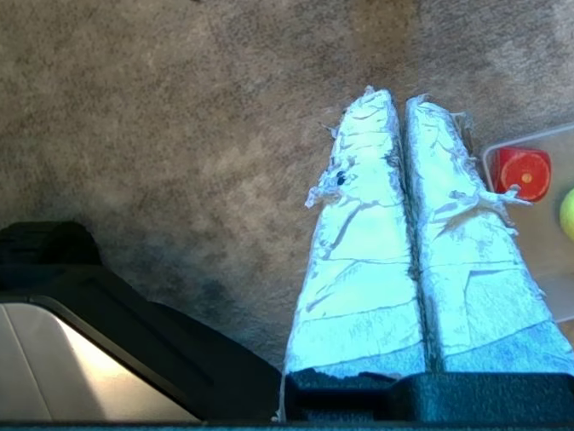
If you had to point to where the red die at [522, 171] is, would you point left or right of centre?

Right

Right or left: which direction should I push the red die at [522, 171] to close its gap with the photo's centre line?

Left

